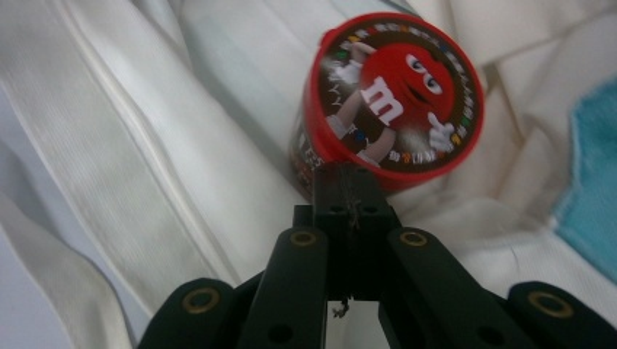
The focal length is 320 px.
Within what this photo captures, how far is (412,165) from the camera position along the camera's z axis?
0.354 ft

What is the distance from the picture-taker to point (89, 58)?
116mm

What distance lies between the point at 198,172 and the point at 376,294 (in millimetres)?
78

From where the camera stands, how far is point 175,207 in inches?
4.56

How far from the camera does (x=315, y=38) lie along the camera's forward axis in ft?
0.64

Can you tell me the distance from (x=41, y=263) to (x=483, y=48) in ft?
0.79

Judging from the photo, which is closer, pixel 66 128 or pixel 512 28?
pixel 66 128

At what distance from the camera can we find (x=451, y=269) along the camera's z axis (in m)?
0.06

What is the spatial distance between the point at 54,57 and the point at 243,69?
93mm

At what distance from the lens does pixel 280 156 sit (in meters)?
0.17

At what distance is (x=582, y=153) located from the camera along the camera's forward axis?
3.78 inches

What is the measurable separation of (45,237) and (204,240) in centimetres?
9.0

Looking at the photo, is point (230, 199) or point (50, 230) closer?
point (230, 199)

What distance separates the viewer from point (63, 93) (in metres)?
0.10

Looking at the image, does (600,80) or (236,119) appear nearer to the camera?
(600,80)

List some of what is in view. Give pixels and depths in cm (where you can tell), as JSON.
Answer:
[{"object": "tub", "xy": [396, 102]}, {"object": "bag", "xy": [146, 109], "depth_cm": 11.9}]

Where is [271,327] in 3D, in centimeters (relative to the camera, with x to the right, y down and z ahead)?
(-0.6, 2.4, 4.9)

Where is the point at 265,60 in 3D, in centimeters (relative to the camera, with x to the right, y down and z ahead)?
(-2.5, -6.7, 18.6)
